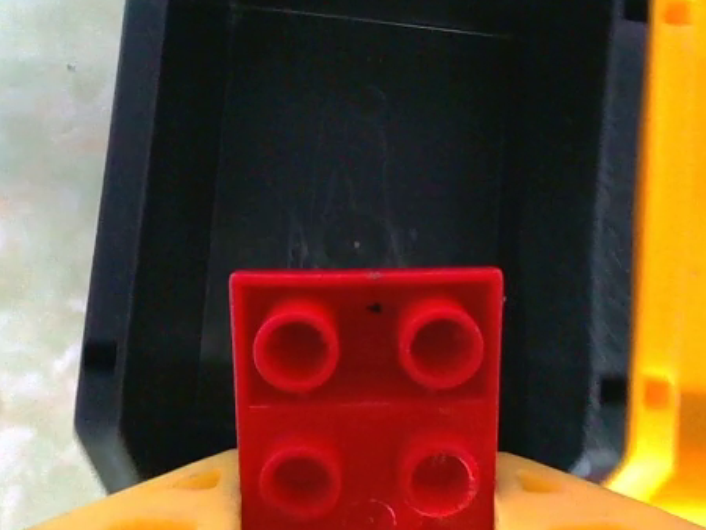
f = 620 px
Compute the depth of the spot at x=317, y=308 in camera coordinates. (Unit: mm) 72 mm
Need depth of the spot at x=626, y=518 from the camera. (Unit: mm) 68 mm
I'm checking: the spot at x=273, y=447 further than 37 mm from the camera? yes
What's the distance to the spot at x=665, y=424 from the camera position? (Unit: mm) 137 mm
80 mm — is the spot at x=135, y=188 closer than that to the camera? no
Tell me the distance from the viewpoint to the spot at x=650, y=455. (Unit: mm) 137 mm
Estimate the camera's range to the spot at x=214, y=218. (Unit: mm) 207 mm
